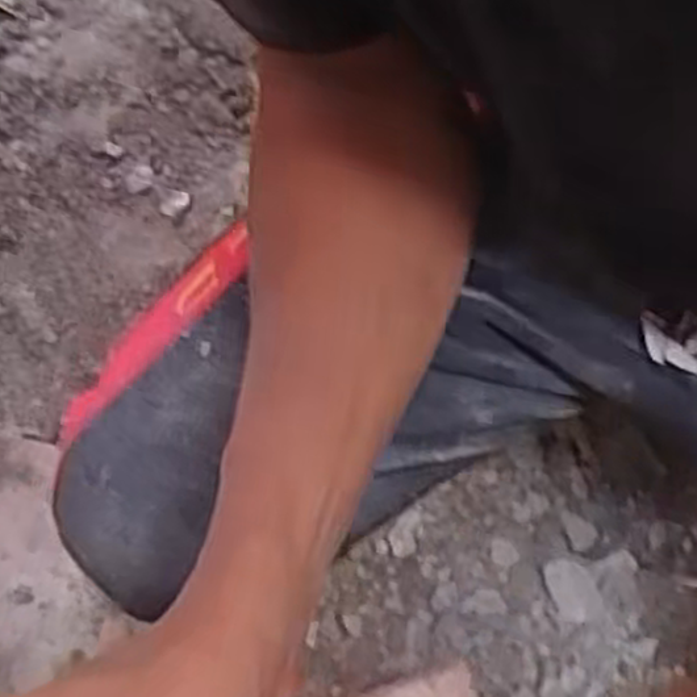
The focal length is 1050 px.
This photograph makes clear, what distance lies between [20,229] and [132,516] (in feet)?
1.520

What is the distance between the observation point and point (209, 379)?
1.535 ft

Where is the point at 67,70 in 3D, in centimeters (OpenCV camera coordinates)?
(-24.1, -23.9, 90.4)

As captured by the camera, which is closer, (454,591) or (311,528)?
(311,528)

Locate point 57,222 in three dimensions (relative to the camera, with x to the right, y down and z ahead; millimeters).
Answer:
(-236, -102, 857)

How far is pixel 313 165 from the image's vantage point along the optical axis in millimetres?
406

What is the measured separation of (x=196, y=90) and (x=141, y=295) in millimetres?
187

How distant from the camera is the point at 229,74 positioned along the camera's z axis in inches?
35.20

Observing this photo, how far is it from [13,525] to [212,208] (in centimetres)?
28.8

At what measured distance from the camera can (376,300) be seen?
0.409m

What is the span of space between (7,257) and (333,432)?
53.9 centimetres

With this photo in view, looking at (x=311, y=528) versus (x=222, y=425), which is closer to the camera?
(x=311, y=528)

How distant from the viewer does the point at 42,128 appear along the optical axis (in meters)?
0.880

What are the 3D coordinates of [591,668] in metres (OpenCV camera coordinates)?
(0.159, 0.210, 0.693)

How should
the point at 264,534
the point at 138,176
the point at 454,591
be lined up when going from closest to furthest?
the point at 264,534 → the point at 454,591 → the point at 138,176

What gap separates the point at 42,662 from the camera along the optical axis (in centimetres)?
71.4

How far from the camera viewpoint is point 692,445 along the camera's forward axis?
77.4cm

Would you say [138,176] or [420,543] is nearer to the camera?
[420,543]

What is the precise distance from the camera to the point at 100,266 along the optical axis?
84.6 cm

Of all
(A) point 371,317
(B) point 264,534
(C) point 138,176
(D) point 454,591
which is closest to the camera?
(B) point 264,534

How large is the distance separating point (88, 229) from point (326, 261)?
0.496 meters

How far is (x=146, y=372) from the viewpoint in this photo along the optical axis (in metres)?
0.479

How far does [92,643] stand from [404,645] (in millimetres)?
210
